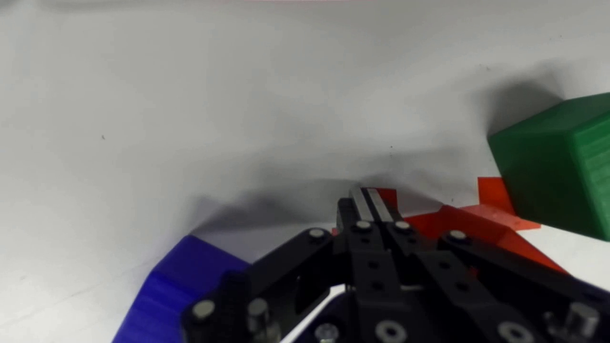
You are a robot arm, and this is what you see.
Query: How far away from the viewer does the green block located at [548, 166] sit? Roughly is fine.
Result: Roughly 14 cm.
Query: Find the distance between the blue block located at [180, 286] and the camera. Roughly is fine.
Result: Roughly 12 cm.
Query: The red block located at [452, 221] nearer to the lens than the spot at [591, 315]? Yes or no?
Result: No.
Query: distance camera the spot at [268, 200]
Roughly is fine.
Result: Roughly 17 cm.
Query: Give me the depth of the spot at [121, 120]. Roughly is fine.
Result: Roughly 16 cm.
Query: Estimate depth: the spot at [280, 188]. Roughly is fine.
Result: Roughly 17 cm.
